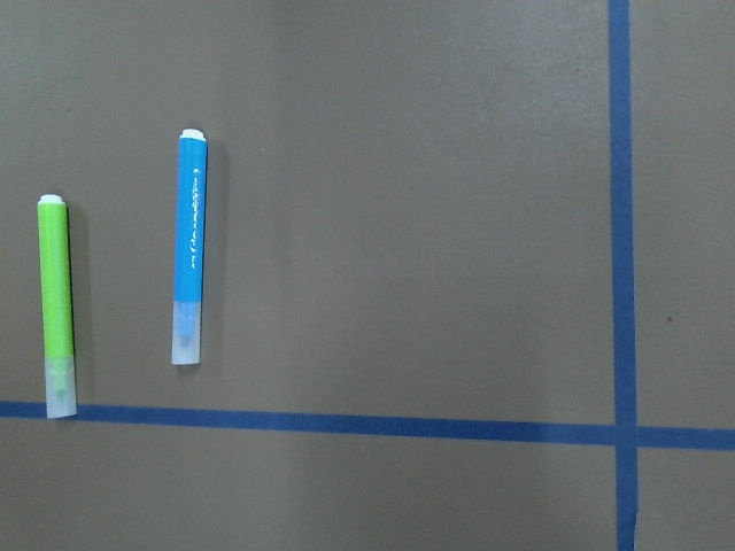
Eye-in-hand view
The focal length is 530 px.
Q1. Please tell me whether the spot at pixel (x=438, y=69) or the spot at pixel (x=67, y=137) is farther from the camera.
A1. The spot at pixel (x=67, y=137)

Q2. How far apart, point to point, are the spot at pixel (x=85, y=224) and the spot at pixel (x=241, y=115) (millimetres)?
A2. Approx. 121 millimeters

Q3. What's the camera depth reading for the spot at pixel (x=241, y=115) (millimetres)?
A3. Approx. 312 millimeters

